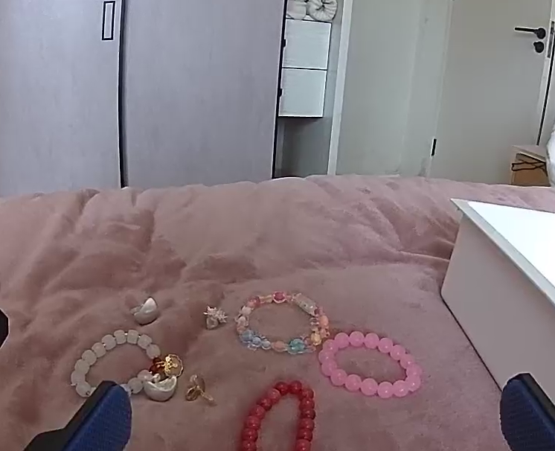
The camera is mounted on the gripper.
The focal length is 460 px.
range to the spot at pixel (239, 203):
0.5 m.
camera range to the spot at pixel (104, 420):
0.1 m.
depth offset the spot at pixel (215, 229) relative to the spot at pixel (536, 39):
-1.2 m.
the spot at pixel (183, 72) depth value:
1.6 m.
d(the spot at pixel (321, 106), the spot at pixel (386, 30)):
0.8 m.
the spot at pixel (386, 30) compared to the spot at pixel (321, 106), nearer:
The spot at pixel (321, 106).
